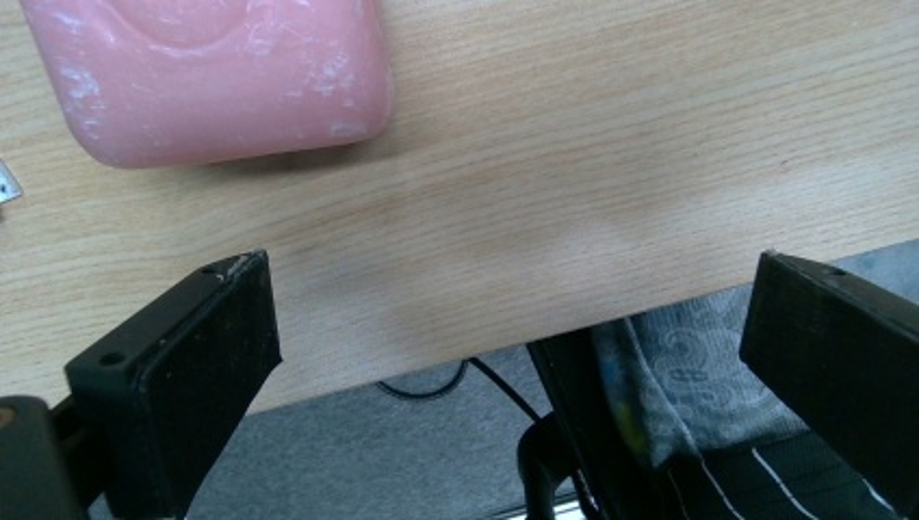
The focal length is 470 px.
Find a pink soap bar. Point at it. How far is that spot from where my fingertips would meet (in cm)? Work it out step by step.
Where the fingertips would meet: at (501, 268), depth: about 11.2 cm
Pink soap bar: at (196, 81), depth: about 8.0 cm
Ahead = object depth - fingertip depth = 8.0 - 11.2 = -3.2 cm
Right of the fingertips: about -5.5 cm
Down from the fingertips: about -3.3 cm
Distance = sqrt(ahead^2 + right^2 + down^2) = sqrt((-3.2)^2 + (-5.5)^2 + (-3.3)^2) = 7.2 cm
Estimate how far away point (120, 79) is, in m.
0.08
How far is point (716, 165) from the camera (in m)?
0.11
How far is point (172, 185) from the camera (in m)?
0.11
